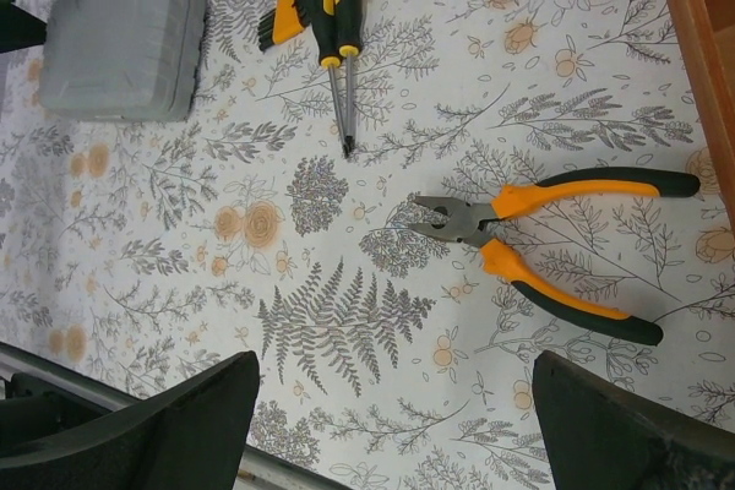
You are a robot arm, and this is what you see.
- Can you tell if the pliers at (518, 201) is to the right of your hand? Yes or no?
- Yes.
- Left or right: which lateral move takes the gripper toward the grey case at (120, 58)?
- Left.
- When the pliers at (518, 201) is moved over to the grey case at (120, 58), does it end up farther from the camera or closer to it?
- Farther.
